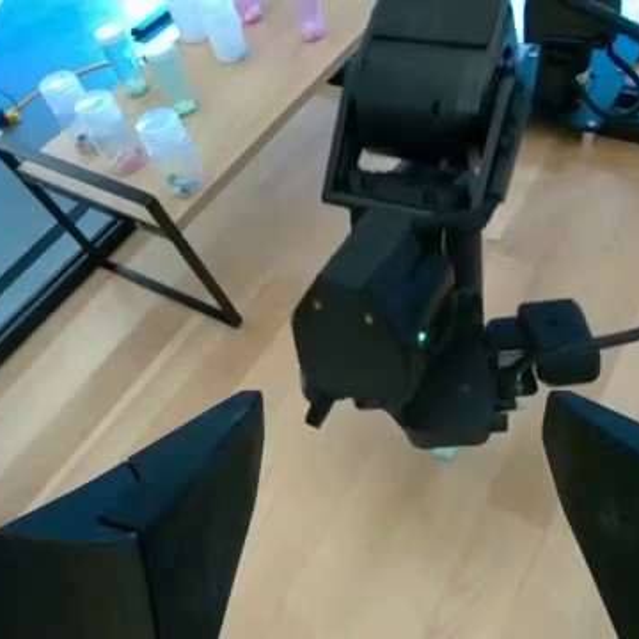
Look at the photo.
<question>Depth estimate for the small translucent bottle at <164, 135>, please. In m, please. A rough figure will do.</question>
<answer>It's about 0.41 meters away.</answer>
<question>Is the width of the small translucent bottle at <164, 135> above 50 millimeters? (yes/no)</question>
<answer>no</answer>
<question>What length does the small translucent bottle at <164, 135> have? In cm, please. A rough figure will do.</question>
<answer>It comes to about 7 centimeters.</answer>
